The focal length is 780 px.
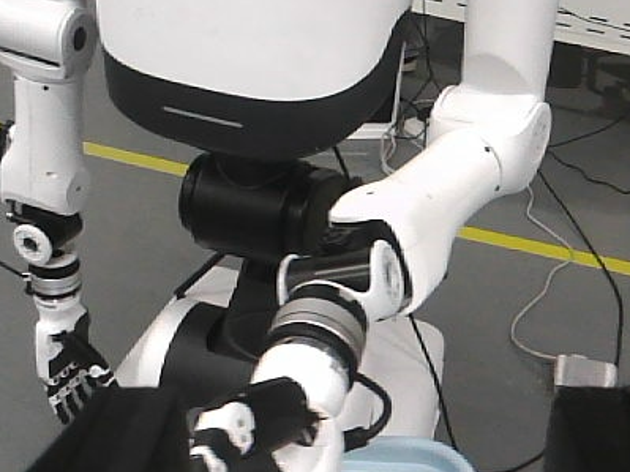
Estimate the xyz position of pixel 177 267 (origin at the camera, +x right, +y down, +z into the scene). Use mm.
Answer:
(-311, 72, 1794)

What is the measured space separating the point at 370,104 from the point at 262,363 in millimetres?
324

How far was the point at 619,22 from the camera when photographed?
6.975 ft

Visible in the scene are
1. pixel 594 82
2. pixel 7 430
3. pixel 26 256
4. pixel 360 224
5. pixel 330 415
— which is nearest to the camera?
pixel 330 415

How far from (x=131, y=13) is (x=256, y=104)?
0.13 metres

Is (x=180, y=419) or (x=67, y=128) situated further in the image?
(x=67, y=128)

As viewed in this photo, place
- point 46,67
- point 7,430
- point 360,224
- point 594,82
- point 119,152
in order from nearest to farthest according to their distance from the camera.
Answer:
point 360,224 < point 46,67 < point 7,430 < point 119,152 < point 594,82

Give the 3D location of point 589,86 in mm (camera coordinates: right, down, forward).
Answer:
(1017, -557, 2834)

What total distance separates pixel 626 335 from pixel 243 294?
1.04 metres

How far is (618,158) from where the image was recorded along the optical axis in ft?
7.83

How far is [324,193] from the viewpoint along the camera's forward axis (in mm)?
846

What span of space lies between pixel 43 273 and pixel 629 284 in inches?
55.73

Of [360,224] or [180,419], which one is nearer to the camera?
[180,419]

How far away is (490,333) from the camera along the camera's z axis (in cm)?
169.7

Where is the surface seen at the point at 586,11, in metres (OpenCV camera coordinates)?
(0.762, -0.631, 2.151)

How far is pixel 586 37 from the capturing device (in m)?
2.19

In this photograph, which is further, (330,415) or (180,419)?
(330,415)

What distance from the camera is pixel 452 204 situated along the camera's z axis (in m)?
0.60

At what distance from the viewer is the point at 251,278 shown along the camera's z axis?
106.1 cm

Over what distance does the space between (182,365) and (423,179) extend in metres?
0.51

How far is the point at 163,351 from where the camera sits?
1.01 meters

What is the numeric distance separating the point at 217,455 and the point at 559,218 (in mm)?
1841

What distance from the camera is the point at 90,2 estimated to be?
84.5 centimetres
